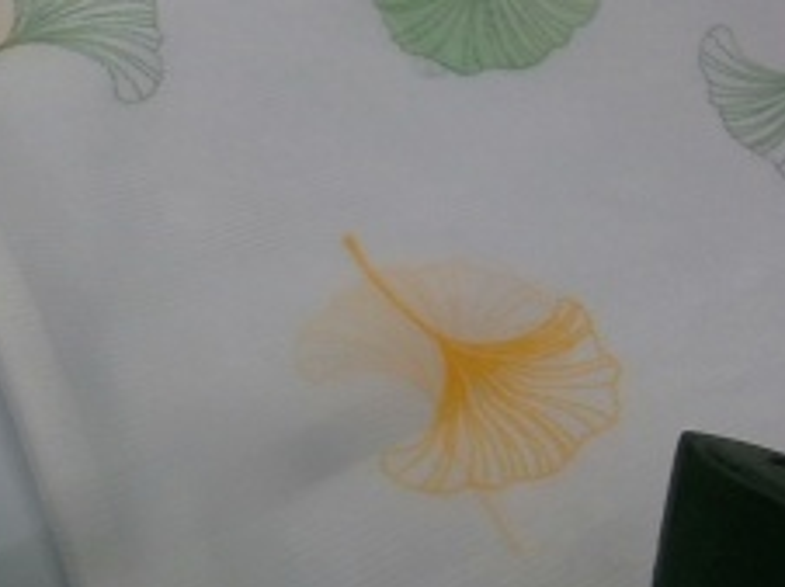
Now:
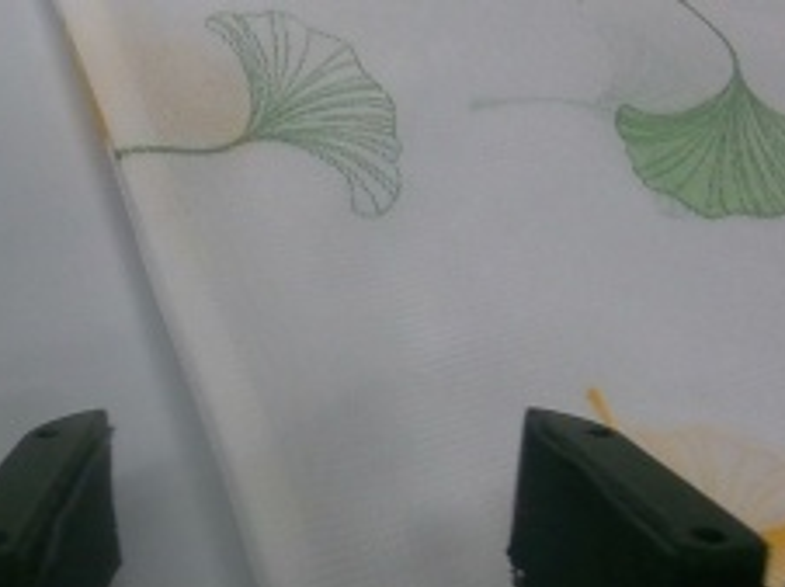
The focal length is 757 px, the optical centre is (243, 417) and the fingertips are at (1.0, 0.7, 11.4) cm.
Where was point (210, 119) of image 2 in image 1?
out of view
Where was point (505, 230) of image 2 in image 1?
[265, 103]
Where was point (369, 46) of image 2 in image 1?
out of view
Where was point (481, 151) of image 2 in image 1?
[242, 33]
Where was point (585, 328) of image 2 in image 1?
[340, 183]
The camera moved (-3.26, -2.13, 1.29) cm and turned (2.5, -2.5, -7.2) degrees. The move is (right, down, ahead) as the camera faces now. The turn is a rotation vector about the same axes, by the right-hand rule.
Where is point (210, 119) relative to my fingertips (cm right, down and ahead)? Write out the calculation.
Same point in image 1: out of view, so can't triangulate
Depth ~ 14.8 cm
Right of the camera = (x - centre x) * depth / focal length = (210 - 243) * 14.8 / 757 = -0.6 cm
Down from the camera = (y - centre y) * depth / focal length = (119 - 417) * 14.8 / 757 = -5.8 cm
From the fingertips = (right, down, depth) - fingertips = (-0.6, -5.8, 14.8) - (1.0, 0.7, 11.4) = (-1.6, -6.5, 3.4) cm
Would closing now pinch that exact spot? no
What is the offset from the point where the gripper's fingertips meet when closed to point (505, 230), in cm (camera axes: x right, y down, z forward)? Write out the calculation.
Same point in image 1: (265, 103)
Lens distortion: small
Corrected for the turn = (265, 103) rotated by (-2.5, 2.5, 7.2) degrees = (334, 147)
Parallax in x = 334 - 505 = -171 px
Pixels from centre = 334 - 243 = 91 px
Depth = (focal length * move right - pixels from centre * move ahead) / parallax = (757 * (-3.26) - 91 * 1.29) / (-171) = (-2467.82 - 117.39) / (-171) = -2585.21 / (-171) = 15.1 cm
Right of the camera = (x - centre x) * depth / focal length = (505 - 243) * 15.1 / 757 = 5.2 cm
Down from the camera = (y - centre y) * depth / focal length = (230 - 417) * 15.1 / 757 = -3.7 cm
From the fingertips = (right, down, depth) - fingertips = (5.2, -3.7, 15.1) - (1.0, 0.7, 11.4) = (4.2, -4.4, 3.7) cm
Would closing now pinch that exact spot? no
